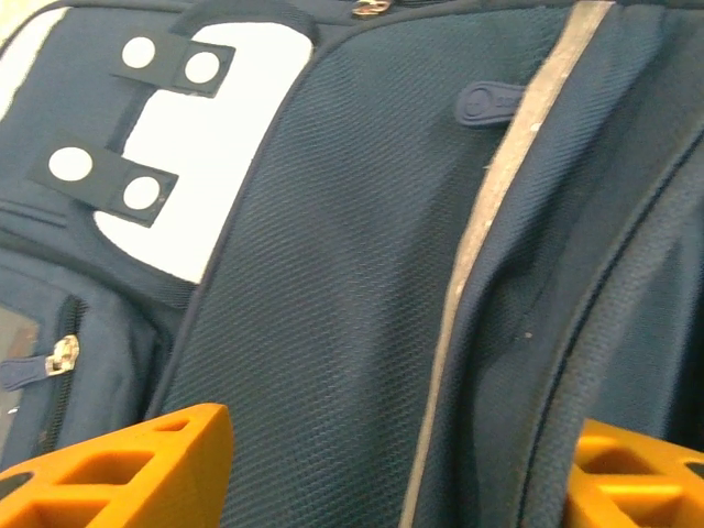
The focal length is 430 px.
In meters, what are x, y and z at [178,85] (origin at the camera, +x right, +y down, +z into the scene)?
(-0.072, -0.076, 0.182)

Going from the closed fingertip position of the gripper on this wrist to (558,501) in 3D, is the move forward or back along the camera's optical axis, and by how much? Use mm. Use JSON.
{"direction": "back", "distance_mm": 38}

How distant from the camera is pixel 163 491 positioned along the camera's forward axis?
6.3 cm

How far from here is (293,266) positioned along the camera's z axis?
5.12 inches

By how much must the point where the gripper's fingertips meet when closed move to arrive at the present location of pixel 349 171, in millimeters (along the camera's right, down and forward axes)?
(-2, -64, 43)

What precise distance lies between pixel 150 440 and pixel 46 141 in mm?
187

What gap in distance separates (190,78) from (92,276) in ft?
0.301

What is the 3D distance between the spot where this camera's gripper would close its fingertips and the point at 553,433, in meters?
0.046

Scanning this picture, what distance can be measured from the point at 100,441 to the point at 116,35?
0.666 feet

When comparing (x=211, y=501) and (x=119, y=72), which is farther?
(x=119, y=72)

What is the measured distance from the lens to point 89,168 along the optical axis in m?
0.182

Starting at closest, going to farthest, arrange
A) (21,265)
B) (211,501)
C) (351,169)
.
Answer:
(211,501), (351,169), (21,265)

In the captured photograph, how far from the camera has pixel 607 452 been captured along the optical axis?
70mm

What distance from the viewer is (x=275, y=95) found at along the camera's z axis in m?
0.168

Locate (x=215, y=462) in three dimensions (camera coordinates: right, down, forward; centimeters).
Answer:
(-2.6, 3.9, 8.5)

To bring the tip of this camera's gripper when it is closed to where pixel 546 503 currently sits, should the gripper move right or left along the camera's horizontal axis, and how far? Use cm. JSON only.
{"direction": "right", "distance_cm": 2.4}

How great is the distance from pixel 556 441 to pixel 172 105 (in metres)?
0.185

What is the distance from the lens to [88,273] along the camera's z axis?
17.5 centimetres

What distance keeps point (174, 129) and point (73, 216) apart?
2.20 inches

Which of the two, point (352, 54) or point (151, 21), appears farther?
point (151, 21)

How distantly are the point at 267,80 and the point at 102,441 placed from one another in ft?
0.470

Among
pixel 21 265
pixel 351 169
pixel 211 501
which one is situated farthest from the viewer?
pixel 21 265

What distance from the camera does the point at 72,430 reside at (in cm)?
15.7

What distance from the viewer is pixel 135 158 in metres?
0.179

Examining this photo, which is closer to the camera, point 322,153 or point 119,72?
point 322,153

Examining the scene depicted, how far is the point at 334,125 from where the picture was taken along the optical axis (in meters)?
0.142

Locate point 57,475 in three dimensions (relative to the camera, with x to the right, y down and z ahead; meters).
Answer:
(-0.043, 0.031, 0.063)
